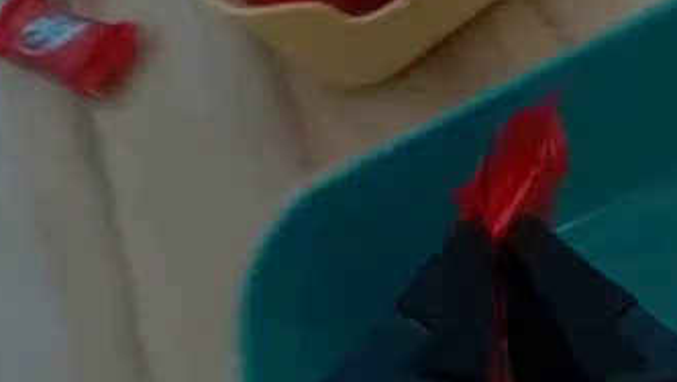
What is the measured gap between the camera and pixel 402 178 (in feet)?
0.499

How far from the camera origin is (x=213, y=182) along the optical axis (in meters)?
0.238

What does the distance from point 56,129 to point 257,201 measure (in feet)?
0.378

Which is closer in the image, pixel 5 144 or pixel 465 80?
pixel 465 80

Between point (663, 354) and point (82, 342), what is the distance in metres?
0.212

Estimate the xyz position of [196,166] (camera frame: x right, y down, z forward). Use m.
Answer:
(-0.049, -0.009, 0.245)

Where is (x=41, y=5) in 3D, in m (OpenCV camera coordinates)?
(-0.134, -0.086, 0.314)

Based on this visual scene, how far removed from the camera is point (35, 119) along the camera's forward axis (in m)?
0.300

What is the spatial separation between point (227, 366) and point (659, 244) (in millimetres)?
128

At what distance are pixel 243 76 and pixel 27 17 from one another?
0.419ft

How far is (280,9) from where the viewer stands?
0.572 feet

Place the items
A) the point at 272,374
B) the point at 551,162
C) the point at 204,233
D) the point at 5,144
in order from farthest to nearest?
the point at 5,144, the point at 204,233, the point at 272,374, the point at 551,162

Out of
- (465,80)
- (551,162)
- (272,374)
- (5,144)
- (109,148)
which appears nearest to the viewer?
(551,162)

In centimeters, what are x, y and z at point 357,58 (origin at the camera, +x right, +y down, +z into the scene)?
(0.6, -4.0, 19.8)

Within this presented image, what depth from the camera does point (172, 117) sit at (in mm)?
262

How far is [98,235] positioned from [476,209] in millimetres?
184

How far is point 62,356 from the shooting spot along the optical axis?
23.9 centimetres

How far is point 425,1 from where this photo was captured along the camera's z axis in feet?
0.600

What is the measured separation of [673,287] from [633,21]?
66 millimetres

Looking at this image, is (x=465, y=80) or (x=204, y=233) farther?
(x=204, y=233)

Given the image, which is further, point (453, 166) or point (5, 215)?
point (5, 215)

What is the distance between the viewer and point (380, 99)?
21.8cm

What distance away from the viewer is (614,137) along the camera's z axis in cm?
15.6
